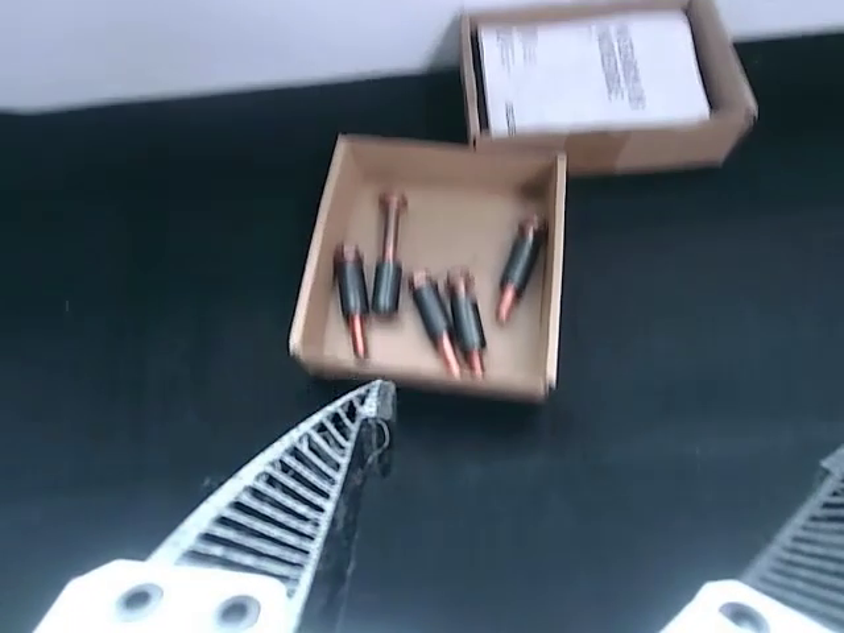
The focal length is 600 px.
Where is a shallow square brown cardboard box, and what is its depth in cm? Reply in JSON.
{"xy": [470, 198], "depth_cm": 44.2}
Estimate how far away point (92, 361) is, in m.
0.425
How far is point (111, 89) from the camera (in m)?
0.504
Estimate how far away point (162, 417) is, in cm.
40.2
